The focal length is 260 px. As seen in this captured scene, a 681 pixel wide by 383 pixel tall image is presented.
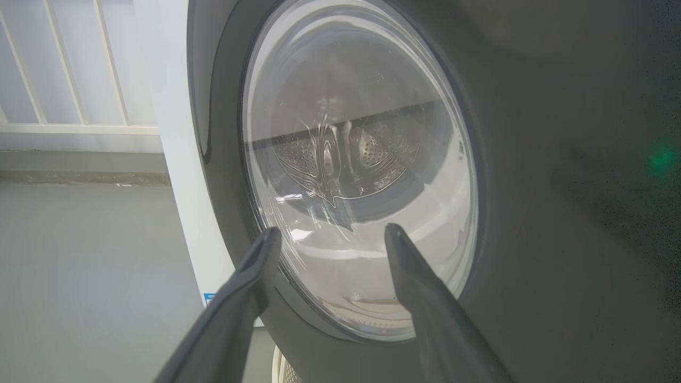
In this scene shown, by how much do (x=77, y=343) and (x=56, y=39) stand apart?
3.300ft

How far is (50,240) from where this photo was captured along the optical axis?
2.566 feet

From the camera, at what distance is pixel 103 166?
1.070 meters

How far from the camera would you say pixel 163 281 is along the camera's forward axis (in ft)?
2.289

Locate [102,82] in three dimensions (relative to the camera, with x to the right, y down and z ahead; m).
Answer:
(-0.898, -0.396, 0.957)

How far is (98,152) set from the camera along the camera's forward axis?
3.678 ft

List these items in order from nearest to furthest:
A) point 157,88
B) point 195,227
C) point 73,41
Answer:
1. point 157,88
2. point 195,227
3. point 73,41

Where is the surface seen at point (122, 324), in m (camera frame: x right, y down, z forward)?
(-0.493, 0.313, 0.578)

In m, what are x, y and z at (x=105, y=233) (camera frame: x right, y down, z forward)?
(-0.766, 0.154, 0.837)

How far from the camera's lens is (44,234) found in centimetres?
80.1

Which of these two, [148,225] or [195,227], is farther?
[148,225]

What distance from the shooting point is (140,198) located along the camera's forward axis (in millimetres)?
1041

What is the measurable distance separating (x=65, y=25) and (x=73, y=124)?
37.4cm

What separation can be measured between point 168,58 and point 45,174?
118.0cm

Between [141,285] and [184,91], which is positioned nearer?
[184,91]

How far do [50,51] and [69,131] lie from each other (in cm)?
30.8

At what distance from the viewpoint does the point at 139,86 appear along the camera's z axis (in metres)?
0.991

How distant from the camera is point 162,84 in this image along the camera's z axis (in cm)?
35.0

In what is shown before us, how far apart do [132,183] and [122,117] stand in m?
0.277

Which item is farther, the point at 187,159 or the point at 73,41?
the point at 73,41

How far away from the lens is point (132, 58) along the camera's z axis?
0.940 meters

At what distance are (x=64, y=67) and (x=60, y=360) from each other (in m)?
0.995

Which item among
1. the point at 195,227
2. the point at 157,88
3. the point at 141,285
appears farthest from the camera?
the point at 141,285
